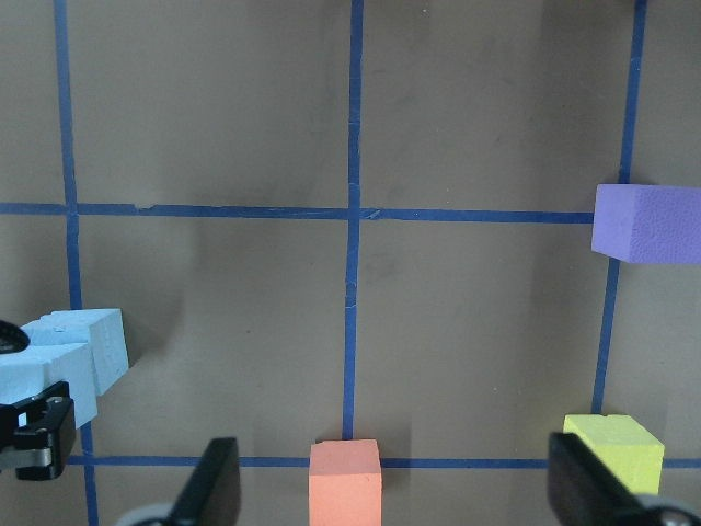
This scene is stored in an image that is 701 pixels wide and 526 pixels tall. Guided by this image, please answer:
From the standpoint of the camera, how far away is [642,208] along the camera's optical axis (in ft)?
1.270

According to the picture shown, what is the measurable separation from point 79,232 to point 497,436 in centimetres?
42.6

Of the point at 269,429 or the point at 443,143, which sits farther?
the point at 269,429

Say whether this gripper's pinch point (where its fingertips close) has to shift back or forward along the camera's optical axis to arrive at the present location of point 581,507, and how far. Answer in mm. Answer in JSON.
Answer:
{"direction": "back", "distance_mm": 36}

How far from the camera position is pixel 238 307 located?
0.460m

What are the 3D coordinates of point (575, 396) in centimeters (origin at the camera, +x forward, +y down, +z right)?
(48.3, 12.6, 21.1)

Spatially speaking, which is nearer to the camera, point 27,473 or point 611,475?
point 611,475

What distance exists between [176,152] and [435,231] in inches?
9.20

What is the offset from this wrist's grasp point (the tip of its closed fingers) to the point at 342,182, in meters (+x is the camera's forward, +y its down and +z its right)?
(0.283, -0.128, -0.021)

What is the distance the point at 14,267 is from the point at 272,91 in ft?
0.904

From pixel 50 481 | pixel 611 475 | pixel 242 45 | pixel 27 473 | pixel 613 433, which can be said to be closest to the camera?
pixel 611 475

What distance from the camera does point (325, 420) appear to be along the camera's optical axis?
1.578 ft

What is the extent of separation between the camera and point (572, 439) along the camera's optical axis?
13.7 cm

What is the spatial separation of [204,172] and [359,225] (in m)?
0.142

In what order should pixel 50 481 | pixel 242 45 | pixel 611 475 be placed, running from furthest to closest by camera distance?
pixel 50 481, pixel 242 45, pixel 611 475

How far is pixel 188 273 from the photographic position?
453 mm

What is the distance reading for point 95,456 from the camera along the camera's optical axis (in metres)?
0.482

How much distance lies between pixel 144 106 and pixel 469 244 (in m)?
0.303

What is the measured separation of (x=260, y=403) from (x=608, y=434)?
0.314 metres

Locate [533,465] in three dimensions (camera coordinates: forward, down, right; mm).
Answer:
(494, 196, 176)

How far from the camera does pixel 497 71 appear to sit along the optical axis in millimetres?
429

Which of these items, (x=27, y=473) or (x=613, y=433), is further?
(x=613, y=433)

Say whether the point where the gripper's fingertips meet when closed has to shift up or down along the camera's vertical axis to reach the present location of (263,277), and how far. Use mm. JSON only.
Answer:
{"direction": "up", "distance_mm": 44}

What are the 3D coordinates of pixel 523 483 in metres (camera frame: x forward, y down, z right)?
(0.497, 0.216, 0.166)

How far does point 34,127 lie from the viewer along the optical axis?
16.87 inches

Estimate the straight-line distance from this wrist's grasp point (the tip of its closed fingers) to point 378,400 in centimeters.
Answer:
32.7

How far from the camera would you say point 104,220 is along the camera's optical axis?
1.455 ft
